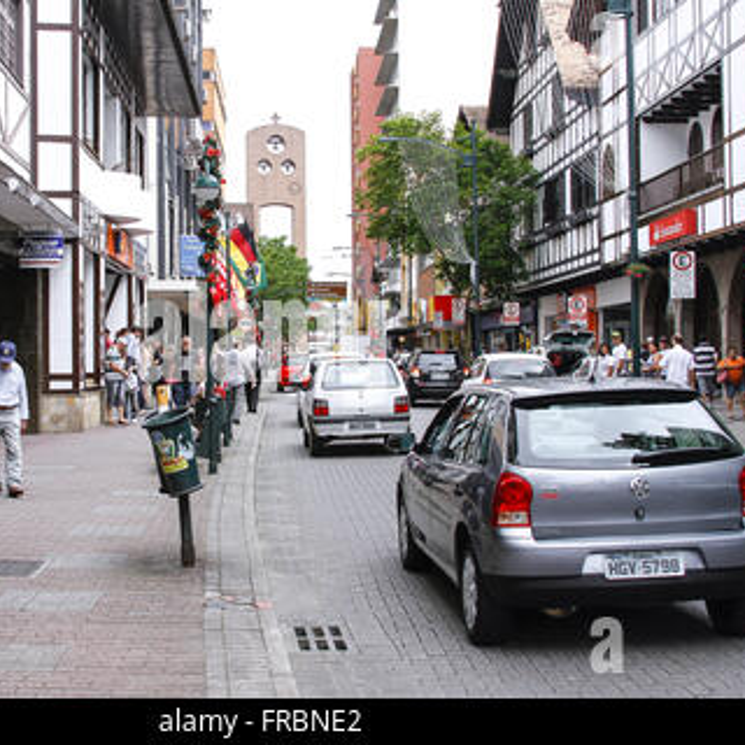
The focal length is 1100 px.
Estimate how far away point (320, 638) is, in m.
6.340
